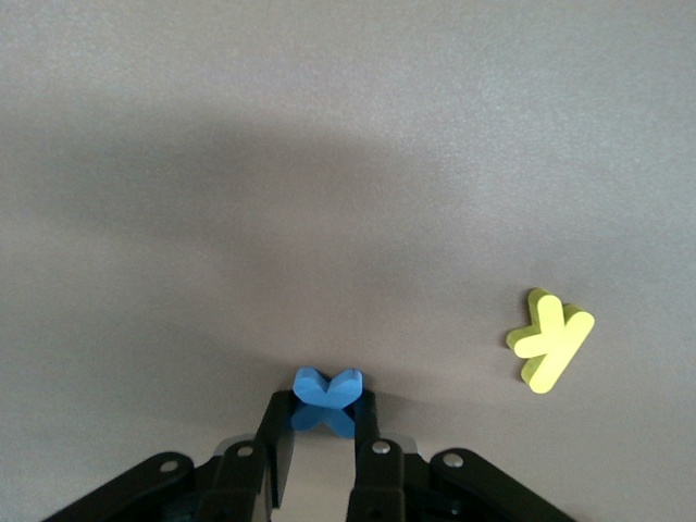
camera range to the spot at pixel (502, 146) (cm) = 13
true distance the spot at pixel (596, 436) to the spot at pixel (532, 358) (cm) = 5
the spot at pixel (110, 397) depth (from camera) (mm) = 157
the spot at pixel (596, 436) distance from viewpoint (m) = 0.16
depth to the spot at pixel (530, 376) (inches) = 6
